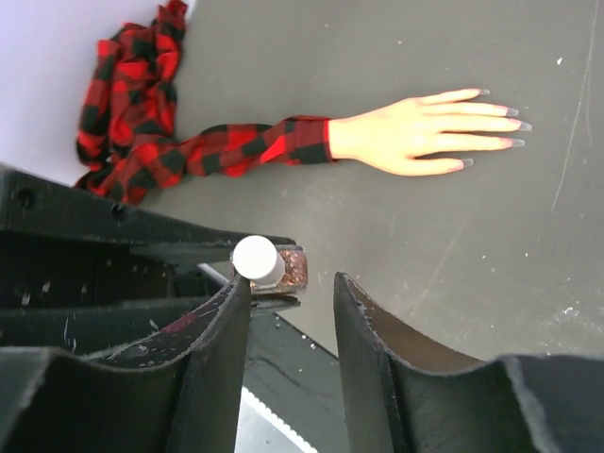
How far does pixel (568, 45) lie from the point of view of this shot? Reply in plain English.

It's roughly 36.8 centimetres from the lens.

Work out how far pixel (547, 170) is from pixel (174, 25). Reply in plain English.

approx 56.5 centimetres

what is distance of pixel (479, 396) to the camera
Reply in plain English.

Close to 3.8 centimetres.

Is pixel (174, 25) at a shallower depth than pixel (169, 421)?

no

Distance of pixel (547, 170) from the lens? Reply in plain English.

Maybe 37.1 centimetres.

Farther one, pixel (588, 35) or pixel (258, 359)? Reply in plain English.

Pixel (258, 359).

